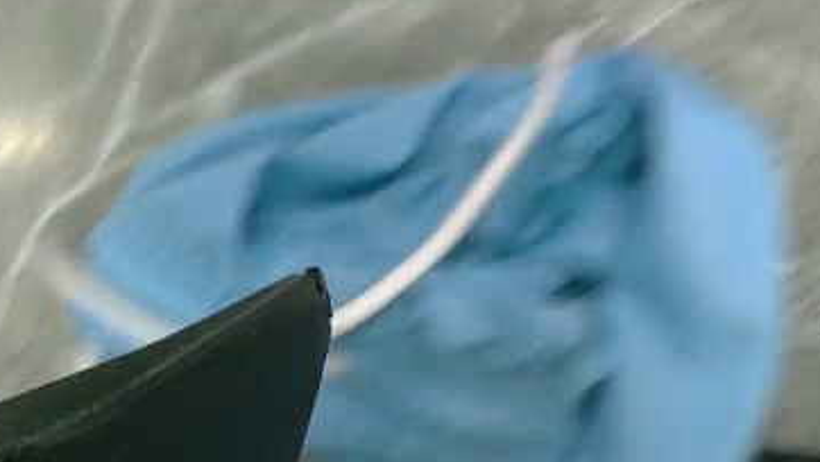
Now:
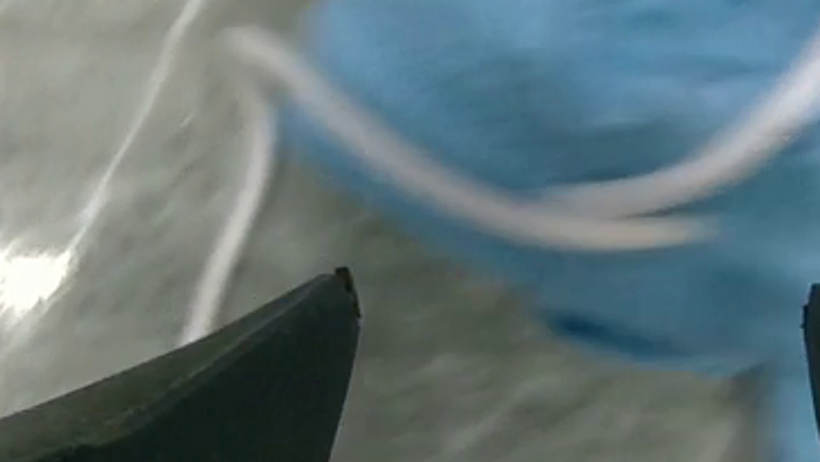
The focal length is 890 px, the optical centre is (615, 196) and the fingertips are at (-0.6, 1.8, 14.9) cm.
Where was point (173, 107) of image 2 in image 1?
[11, 333]
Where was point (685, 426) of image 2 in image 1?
out of view
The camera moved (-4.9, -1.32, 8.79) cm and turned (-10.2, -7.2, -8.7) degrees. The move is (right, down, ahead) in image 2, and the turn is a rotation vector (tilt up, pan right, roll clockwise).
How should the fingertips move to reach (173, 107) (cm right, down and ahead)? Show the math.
Same point in image 1: (11, 333)
Lens distortion: small, but there's too little parallax to triangulate reliably
Depth by eye ≈ 21.3 cm
Right of the camera = (x - centre x) * depth / focal length = (173 - 615) * 21.3 / 890 = -10.6 cm
Down from the camera = (y - centre y) * depth / focal length = (107 - 196) * 21.3 / 890 = -2.1 cm
From the fingertips = (right, down, depth) - fingertips = (-10.6, -2.1, 21.3) - (-0.6, 1.8, 14.9) = (-10.0, -3.9, 6.4) cm
Is that point where the fingertips would close? no
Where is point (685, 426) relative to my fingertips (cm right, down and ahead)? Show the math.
Same point in image 1: out of view, so can't triangulate
Depth by eye ≈ 29.1 cm
Right of the camera = (x - centre x) * depth / focal length = (685 - 615) * 29.1 / 890 = 2.3 cm
Down from the camera = (y - centre y) * depth / focal length = (426 - 196) * 29.1 / 890 = 7.5 cm
From the fingertips = (right, down, depth) - fingertips = (2.3, 7.5, 29.1) - (-0.6, 1.8, 14.9) = (2.9, 5.7, 14.2) cm
Is that point where the fingertips would close? no
